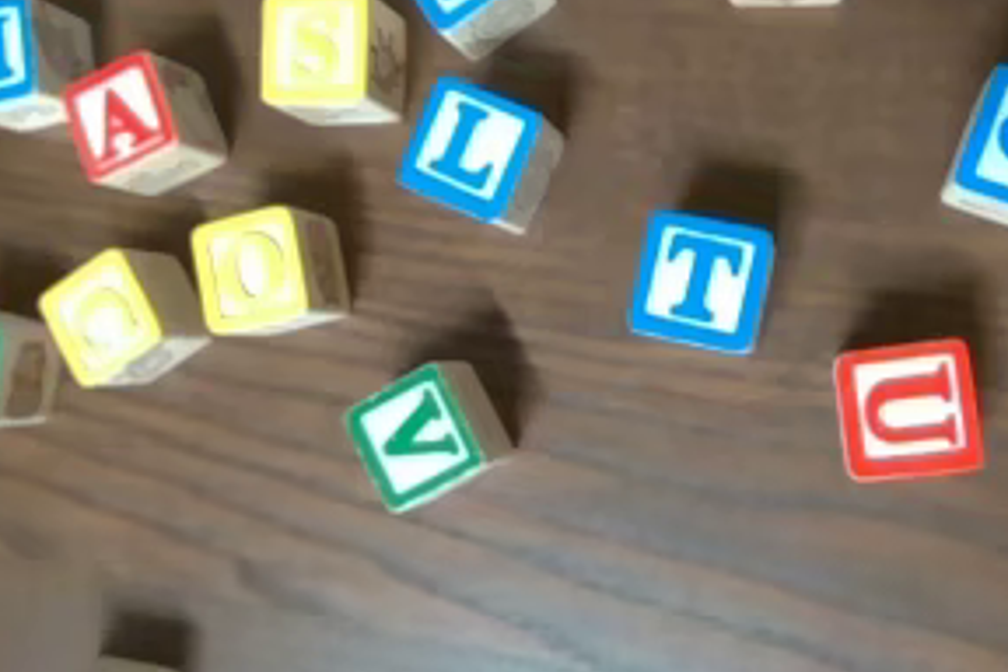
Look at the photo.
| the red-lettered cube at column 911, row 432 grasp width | 0.031 m |
